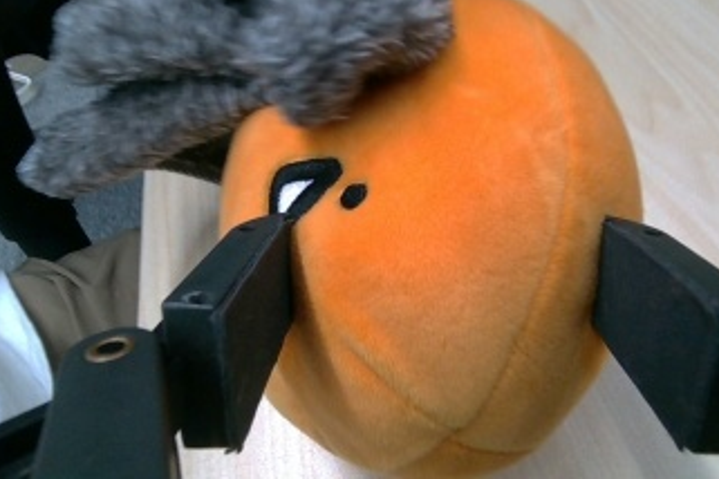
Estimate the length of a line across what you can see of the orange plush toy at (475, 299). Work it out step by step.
Actual size: about 7.5 cm
Edges: (352, 114), (557, 421)
Apparent size = sqrt((557 - 352)^2 + (421 - 114)^2) = 369 px
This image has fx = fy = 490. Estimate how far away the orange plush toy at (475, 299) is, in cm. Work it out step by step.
Depth = focal length * actual size / apparent size = 490 * 7.5 / 369 = 10.0 cm
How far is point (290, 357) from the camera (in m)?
0.095
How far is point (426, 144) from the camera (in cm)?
10.7
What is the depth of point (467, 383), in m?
0.095
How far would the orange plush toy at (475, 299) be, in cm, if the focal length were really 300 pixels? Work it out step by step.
Depth = focal length * actual size / apparent size = 300 * 7.5 / 369 = 6.1 cm
